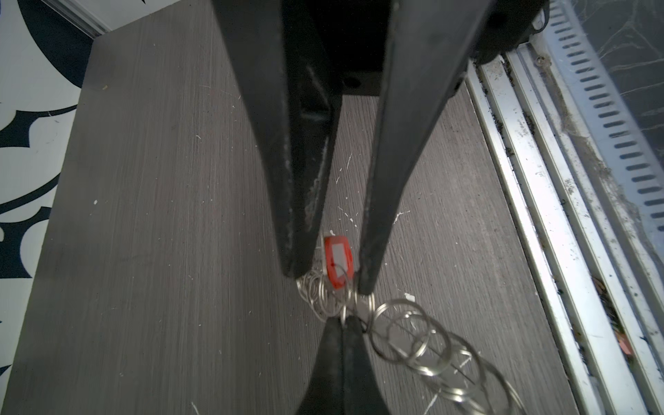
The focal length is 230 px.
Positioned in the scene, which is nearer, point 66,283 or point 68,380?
point 68,380

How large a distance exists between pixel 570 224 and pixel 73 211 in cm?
71.1

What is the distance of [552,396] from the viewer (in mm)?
197

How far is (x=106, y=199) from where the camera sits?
0.387 metres

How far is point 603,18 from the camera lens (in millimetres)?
261

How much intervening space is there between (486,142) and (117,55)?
71.7 cm

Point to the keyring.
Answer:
(402,334)

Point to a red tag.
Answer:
[337, 262]

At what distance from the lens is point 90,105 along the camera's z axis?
0.470 metres

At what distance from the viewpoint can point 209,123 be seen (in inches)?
14.74

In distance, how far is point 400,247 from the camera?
256 millimetres

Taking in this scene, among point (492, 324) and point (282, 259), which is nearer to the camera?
point (282, 259)

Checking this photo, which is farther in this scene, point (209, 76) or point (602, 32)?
point (209, 76)

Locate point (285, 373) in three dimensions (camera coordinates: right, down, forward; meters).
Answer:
(-0.059, 0.177, 0.250)

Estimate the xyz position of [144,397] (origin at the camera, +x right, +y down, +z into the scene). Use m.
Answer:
(-0.239, 0.227, 0.282)

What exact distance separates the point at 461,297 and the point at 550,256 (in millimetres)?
91

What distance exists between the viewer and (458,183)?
0.259m

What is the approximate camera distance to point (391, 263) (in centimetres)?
25.4

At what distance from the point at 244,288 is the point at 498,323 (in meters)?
0.277
